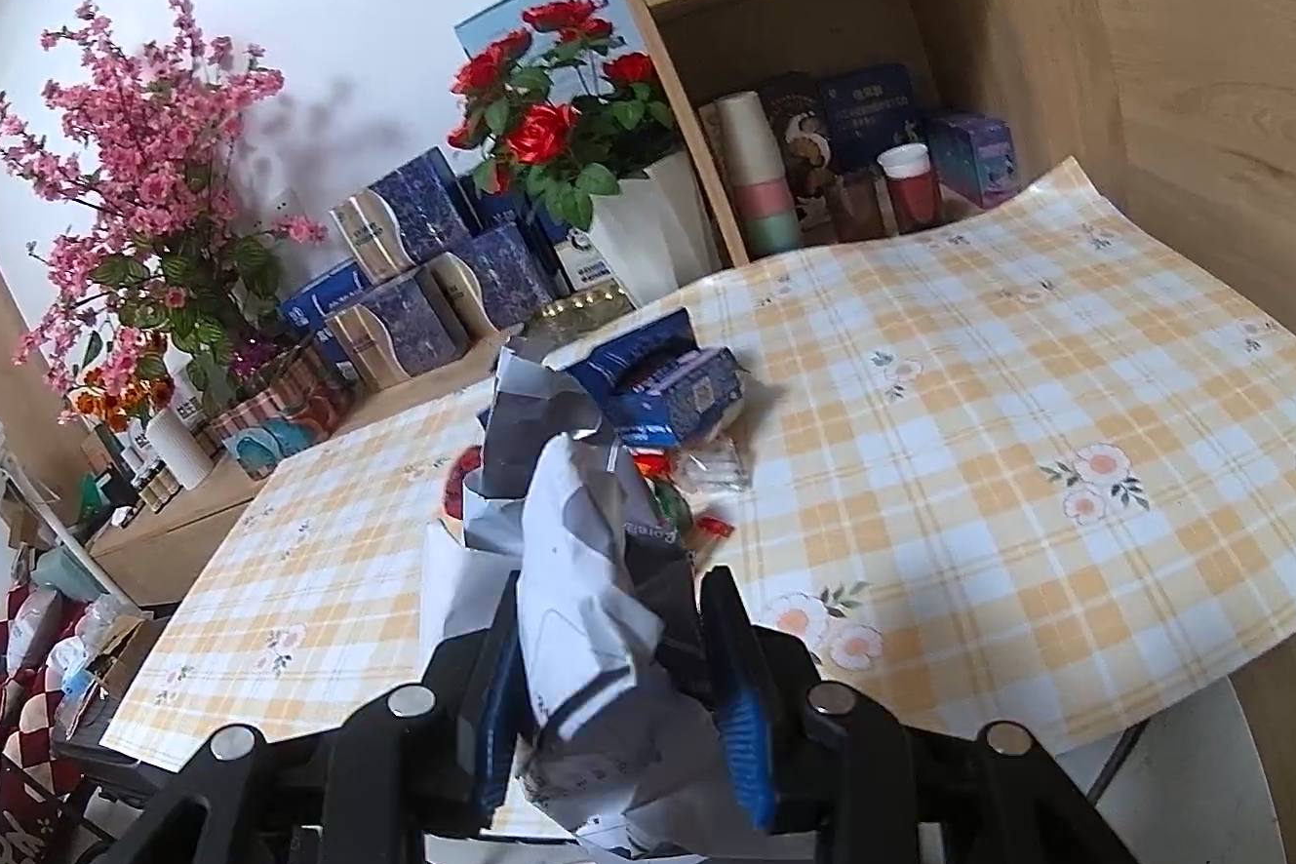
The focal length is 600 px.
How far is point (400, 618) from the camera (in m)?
0.428
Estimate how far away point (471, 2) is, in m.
0.795
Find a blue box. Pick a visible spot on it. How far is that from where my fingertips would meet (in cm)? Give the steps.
Where the fingertips would meet: at (624, 606), depth ≈ 12.9 cm
Blue box: at (664, 390), depth ≈ 38.0 cm
Ahead = object depth - fingertip depth = 38.0 - 12.9 = 25.1 cm
Right of the fingertips ≈ 2.7 cm
Down from the fingertips ≈ -6.8 cm
Distance = √(ahead² + right² + down²) = √(25.1² + 2.7² + (-6.8)²) = 26.1 cm
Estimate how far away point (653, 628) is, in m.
0.085
